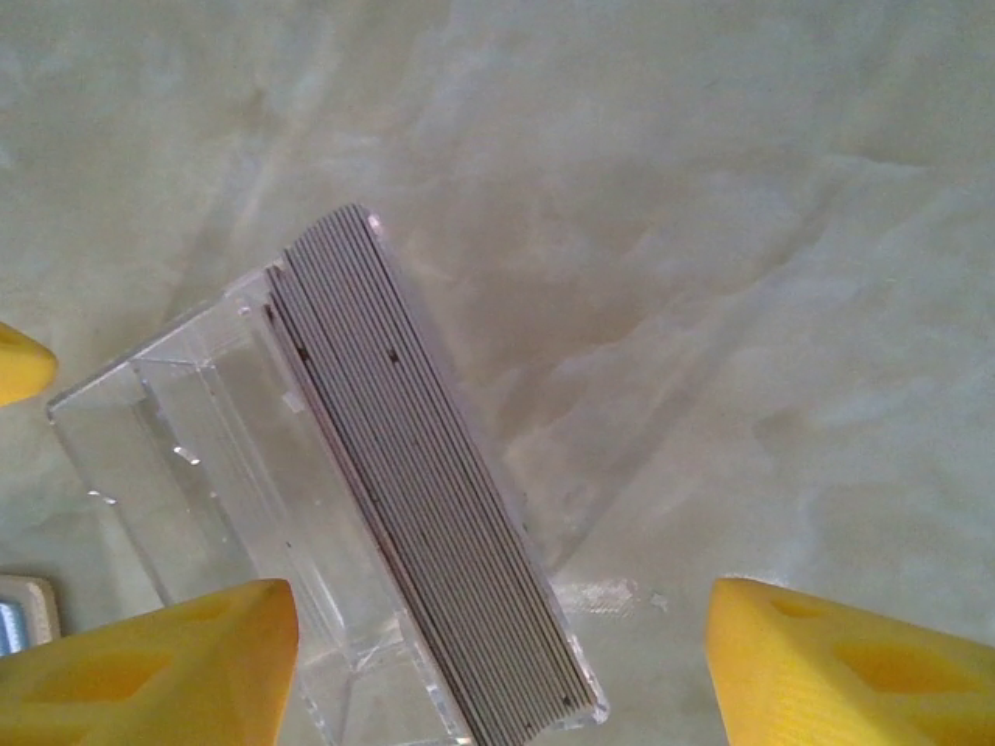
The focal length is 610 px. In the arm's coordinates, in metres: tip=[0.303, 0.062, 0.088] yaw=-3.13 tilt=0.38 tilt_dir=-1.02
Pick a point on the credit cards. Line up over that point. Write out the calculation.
Credit cards: pixel (428, 498)
Spot straight below the gripper: (501, 610)
Offset right in the image ≈ -0.012 m
Offset up in the image ≈ 0.018 m
Image right, in the arm's axes = (cos(yaw), sin(yaw)) = (cos(-3.13), sin(-3.13)) = (-1.000, -0.012)
Image up, in the arm's axes = (-sin(yaw), cos(yaw)) = (0.012, -1.000)
Move = offset right * image right + offset up * image up = -0.012 * (-1.000, -0.012) + 0.018 * (0.012, -1.000) = (0.012, -0.018) m
New position = tip + move = (0.303, 0.062) + (0.012, -0.018) = (0.315, 0.044) m
Distance to move = sqrt(0.012^2 + (-0.018)^2) = 0.022 m
Lined up already (within 0.02 m)? 0.022 >= 0.02, so no
